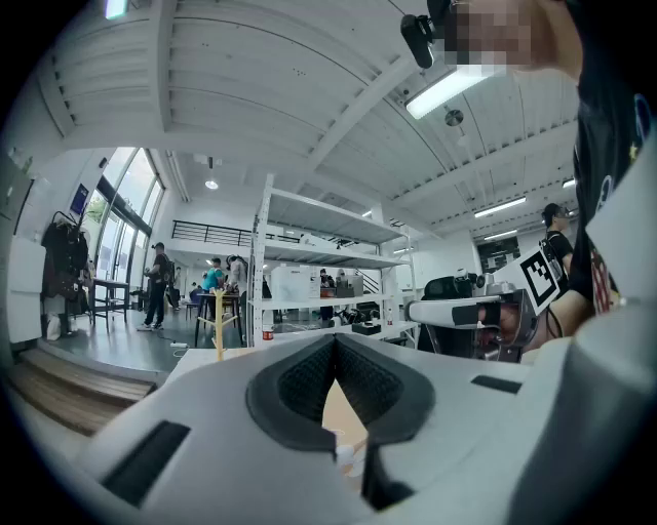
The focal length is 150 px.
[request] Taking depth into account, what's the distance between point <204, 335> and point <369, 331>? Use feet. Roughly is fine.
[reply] 8 ft
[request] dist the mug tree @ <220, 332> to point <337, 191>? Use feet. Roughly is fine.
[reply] 8 ft
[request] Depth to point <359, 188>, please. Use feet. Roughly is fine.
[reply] 8 ft
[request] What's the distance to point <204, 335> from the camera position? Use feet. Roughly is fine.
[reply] 6 ft
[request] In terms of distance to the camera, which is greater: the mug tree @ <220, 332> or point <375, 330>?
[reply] Point <375, 330>
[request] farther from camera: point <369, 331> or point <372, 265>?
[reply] Point <372, 265>
